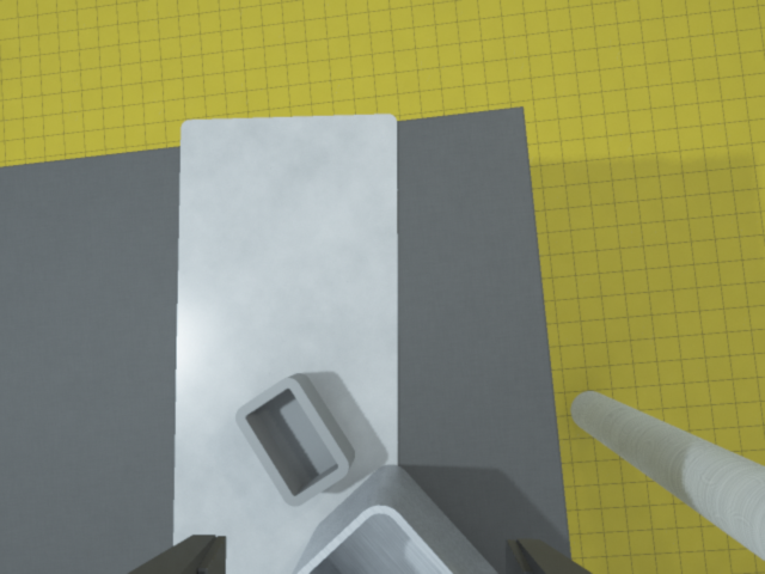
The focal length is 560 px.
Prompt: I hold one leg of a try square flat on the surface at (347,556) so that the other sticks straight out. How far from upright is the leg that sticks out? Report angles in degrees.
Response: about 0 deg

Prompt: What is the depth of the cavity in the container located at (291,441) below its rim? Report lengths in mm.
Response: about 33 millimetres

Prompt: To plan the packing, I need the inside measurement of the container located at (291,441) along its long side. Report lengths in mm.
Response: about 80 millimetres

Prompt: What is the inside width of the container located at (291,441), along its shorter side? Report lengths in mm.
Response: about 47 millimetres

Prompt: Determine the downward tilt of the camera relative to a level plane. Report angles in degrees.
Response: about 85 deg

